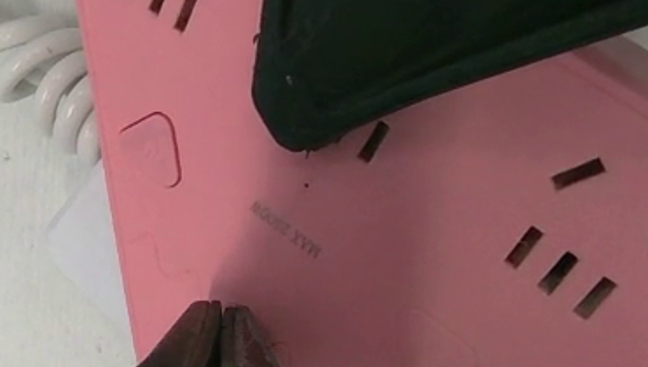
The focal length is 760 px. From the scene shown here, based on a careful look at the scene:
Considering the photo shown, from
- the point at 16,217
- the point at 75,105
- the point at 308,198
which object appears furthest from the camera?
the point at 16,217

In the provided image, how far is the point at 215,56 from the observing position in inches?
4.88

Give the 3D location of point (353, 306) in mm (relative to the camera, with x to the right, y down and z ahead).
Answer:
(5, 21, 131)

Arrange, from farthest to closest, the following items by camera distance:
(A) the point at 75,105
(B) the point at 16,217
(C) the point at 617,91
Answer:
(B) the point at 16,217, (A) the point at 75,105, (C) the point at 617,91

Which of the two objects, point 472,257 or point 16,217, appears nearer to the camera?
point 472,257

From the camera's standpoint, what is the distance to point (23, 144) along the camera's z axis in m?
0.222

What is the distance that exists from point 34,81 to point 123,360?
9.1 cm

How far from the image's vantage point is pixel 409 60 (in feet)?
0.319

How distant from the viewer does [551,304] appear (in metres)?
0.117

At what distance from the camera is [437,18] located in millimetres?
92

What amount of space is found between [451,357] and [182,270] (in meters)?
0.053

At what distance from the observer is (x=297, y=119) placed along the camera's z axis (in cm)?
11.0

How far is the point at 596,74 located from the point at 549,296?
0.111 ft

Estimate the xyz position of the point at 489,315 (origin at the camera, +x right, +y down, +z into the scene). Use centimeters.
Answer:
(2.6, 2.1, 12.1)

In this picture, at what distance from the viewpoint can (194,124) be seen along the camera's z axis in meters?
0.131

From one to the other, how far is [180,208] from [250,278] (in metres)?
0.018

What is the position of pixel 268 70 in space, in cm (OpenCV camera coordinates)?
(-0.8, -1.6, 10.9)

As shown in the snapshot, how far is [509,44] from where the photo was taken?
87 millimetres

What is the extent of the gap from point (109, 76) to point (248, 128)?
32 millimetres

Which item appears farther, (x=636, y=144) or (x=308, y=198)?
(x=308, y=198)

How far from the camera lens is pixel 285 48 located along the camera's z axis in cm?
10.6

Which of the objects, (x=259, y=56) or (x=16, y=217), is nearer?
(x=259, y=56)

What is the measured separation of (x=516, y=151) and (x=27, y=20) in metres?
0.146
